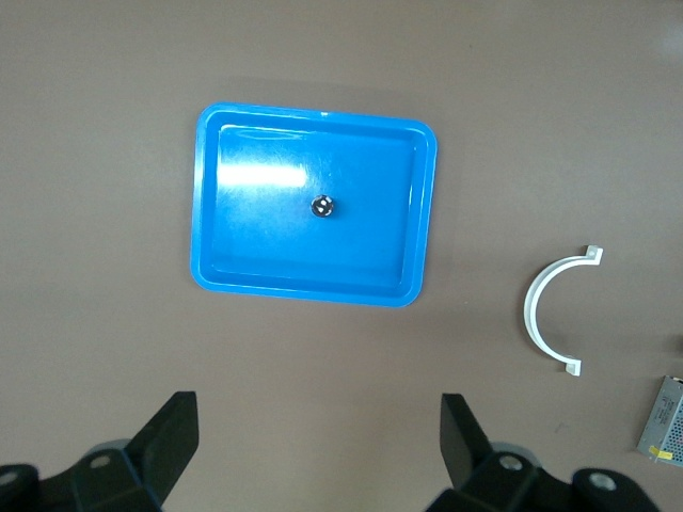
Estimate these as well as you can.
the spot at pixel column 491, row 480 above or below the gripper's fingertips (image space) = below
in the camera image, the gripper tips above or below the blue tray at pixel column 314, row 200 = below
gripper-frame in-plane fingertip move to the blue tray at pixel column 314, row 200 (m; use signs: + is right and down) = [-0.03, -0.11]
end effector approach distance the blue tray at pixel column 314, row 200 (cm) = 41
